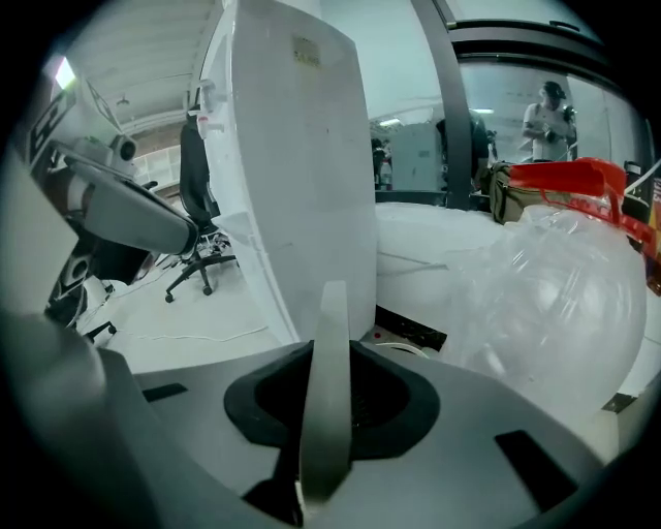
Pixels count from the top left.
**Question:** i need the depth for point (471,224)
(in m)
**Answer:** The camera is 0.288m from point (471,224).

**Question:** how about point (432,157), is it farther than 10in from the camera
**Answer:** yes

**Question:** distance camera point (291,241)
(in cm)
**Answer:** I'd say 22.7cm.

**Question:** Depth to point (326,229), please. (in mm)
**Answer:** It's roughly 274mm from the lens.

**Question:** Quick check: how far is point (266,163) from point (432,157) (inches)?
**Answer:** Straight line: 27.9in.

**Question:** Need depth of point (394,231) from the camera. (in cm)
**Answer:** Roughly 37.1cm.

